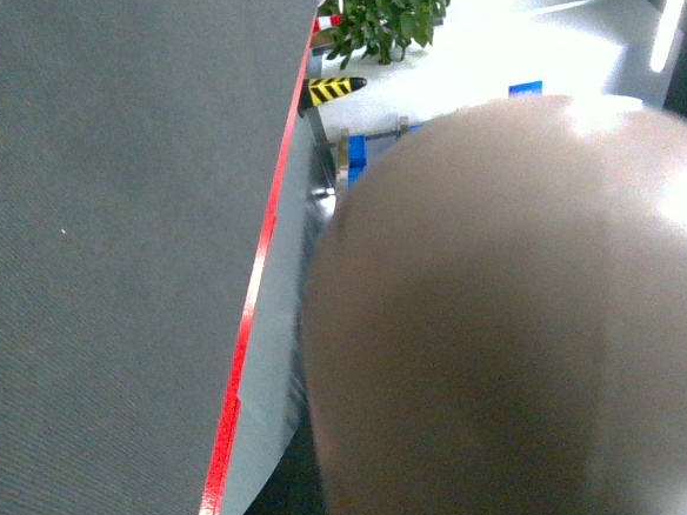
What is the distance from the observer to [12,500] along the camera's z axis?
0.212 meters

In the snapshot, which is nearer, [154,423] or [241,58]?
[154,423]

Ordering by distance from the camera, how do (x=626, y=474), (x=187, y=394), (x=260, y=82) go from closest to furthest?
(x=626, y=474), (x=187, y=394), (x=260, y=82)

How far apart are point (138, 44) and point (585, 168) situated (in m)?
0.410

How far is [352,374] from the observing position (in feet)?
0.232

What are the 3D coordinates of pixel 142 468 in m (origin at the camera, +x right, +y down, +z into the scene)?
(-0.125, 0.133, 0.295)

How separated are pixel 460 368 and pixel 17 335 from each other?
0.242 m

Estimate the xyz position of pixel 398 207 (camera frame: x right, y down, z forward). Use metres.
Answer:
(0.008, -0.007, 0.070)

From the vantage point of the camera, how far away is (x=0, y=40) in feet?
0.839

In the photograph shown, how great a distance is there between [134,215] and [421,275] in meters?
0.315

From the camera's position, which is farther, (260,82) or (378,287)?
(260,82)

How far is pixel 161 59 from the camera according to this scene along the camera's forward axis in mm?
419

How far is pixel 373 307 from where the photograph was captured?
6.9 centimetres

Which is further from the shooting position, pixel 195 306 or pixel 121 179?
pixel 195 306

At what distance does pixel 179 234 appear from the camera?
39.1cm

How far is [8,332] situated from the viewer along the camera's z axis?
0.225 m

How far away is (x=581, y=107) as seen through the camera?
0.067m

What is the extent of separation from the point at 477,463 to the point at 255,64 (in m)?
0.697

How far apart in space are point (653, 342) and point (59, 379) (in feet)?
0.893

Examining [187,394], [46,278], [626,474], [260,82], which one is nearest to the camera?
[626,474]

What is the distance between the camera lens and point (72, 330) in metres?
0.261

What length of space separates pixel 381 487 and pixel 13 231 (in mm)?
245

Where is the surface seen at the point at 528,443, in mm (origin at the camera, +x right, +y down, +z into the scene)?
(22, 23, 57)
